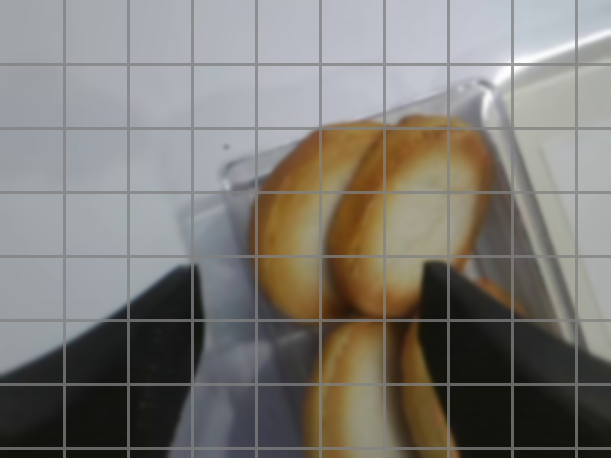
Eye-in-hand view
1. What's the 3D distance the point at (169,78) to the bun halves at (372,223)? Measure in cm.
About 14.7 centimetres apart.
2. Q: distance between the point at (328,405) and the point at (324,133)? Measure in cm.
10.9 centimetres
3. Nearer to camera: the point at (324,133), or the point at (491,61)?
Going with the point at (324,133).
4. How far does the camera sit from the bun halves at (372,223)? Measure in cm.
Somewhere near 18.8 centimetres.
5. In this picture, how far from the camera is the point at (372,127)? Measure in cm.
It's 20.1 centimetres away.
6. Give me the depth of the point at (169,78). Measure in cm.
Looks like 25.9 centimetres.
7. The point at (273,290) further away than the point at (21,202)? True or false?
False
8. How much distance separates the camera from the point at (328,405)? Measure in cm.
18.6 centimetres.
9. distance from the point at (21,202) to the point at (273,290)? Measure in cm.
About 15.7 centimetres apart.
